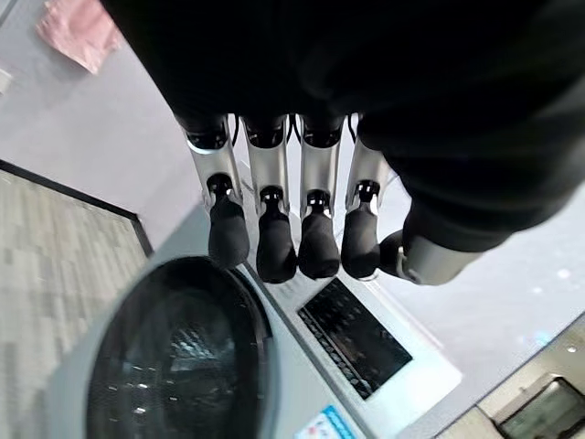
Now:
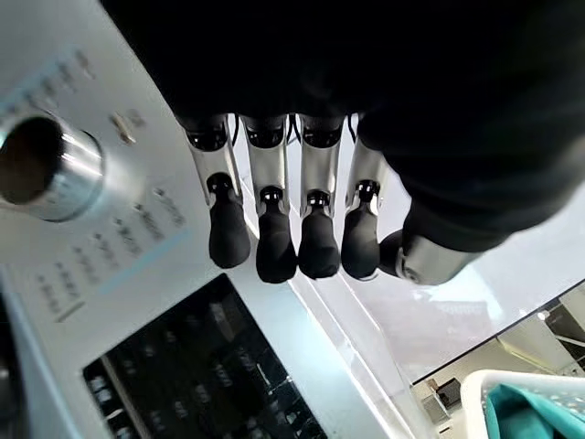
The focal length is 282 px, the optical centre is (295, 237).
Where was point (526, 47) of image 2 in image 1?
on the gripper
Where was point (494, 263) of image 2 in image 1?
[537, 280]
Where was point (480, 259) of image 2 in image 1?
[524, 278]
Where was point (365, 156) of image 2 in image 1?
on the gripper
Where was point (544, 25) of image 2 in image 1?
on the gripper
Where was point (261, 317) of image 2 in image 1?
[349, 284]
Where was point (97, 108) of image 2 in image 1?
hidden
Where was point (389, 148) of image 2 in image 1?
on the gripper
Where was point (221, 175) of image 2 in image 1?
on the gripper
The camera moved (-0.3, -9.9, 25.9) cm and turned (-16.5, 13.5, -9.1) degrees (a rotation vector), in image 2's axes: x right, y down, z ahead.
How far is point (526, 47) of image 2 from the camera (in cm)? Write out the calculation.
Same point in image 1: it moves with the camera, so can't triangulate
Depth by eye ≈ 4.1 cm
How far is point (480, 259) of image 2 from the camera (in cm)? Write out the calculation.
Same point in image 1: (524, 278)
Lens distortion: small
Corrected for the turn = (524, 278) rotated by (16.5, -13.5, 9.1) degrees = (426, 222)
Parallax in x = 426 - 480 = -54 px
Pixels from centre = 426 - 295 = 131 px
Depth = (focal length · move right - pixels from centre · move ahead) / parallax = (282 · (-0.3) - 131 · 25.9) / (-54) = (-84.6 - 3392.9) / (-54) = -3477.5 / (-54) = 64.4 cm
